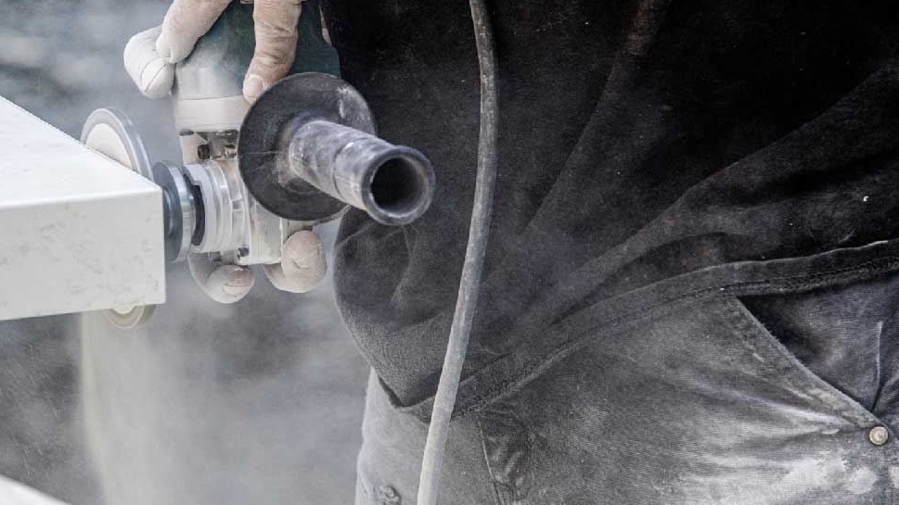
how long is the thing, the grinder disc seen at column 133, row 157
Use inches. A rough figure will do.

It comes to about 5 inches.

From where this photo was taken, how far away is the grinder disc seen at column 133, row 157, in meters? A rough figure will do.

Around 0.97 meters.

